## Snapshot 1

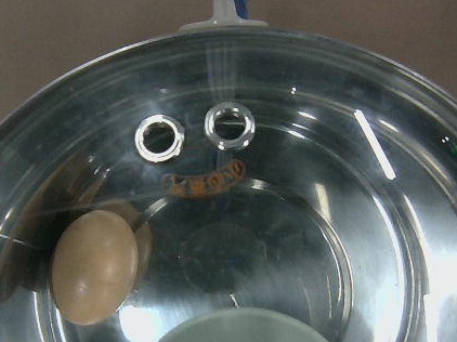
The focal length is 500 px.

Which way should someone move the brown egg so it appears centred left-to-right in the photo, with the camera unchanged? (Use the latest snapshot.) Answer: Right.
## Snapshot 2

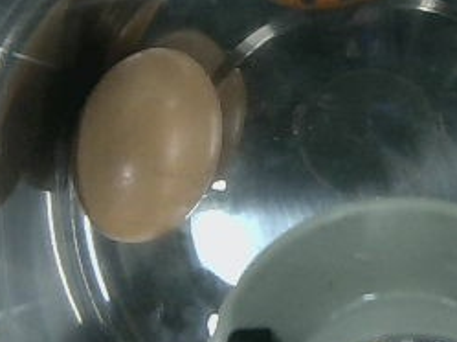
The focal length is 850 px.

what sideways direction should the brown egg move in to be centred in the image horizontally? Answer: Right.
